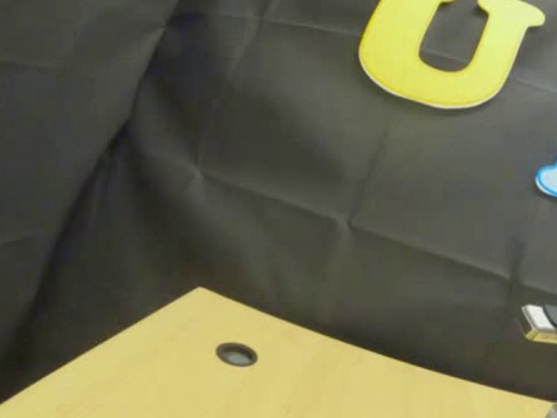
- Point (x=171, y=106) is how far from the camera?
- 0.973m
- Compute the depth of point (x=470, y=38) in camera coordinates.
- 0.756m
- Is it more than 2m from the camera to point (x=86, y=102)?
- no
